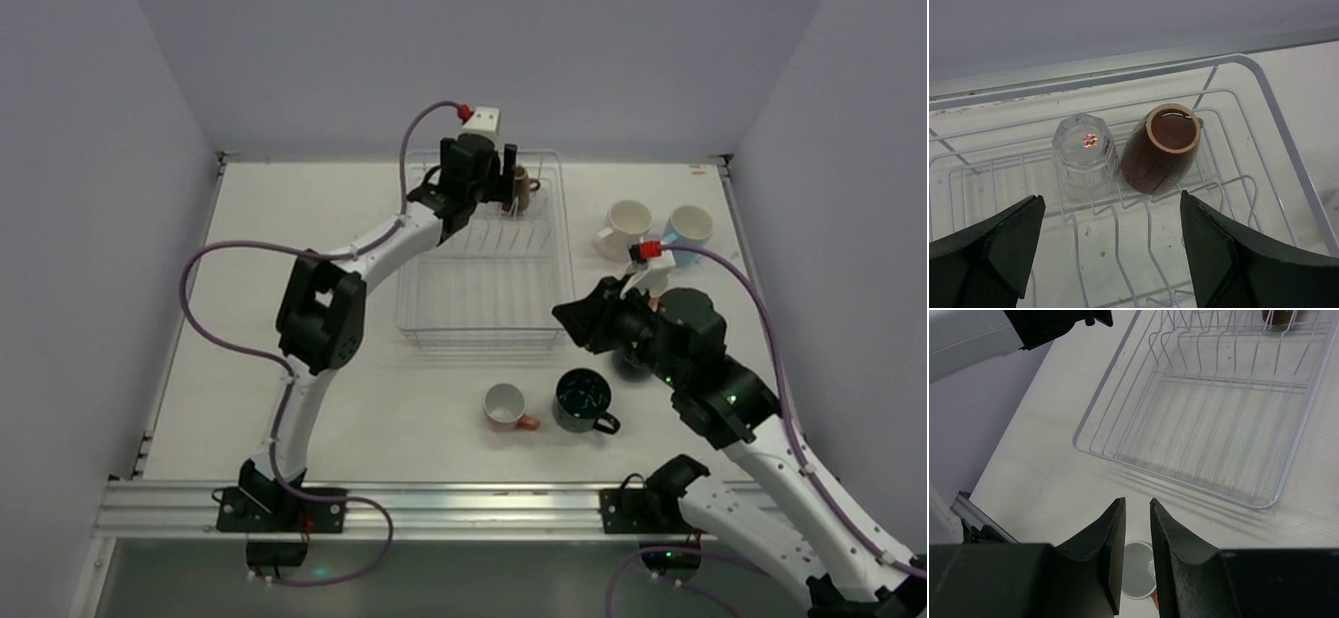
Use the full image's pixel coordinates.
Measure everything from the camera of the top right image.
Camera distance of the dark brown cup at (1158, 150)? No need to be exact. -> Approximately 8 inches.
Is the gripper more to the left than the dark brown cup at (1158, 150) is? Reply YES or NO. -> YES.
